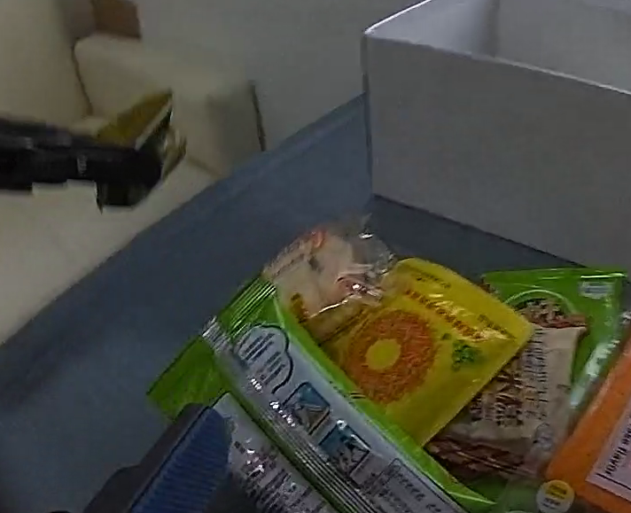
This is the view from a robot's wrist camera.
Operator: For my depth test, please say which of point (20, 366) and point (604, 379) is the farther object.
Robot: Point (20, 366).
Operator: camera to point (214, 380) longer than camera to point (21, 252)? Return a boolean.
Robot: False
Operator: Is point (606, 422) set back farther from the camera than point (119, 487)? Return a boolean.
Robot: True
Operator: How far into the scene is point (110, 301), counting from the camera?
Robot: About 0.345m.
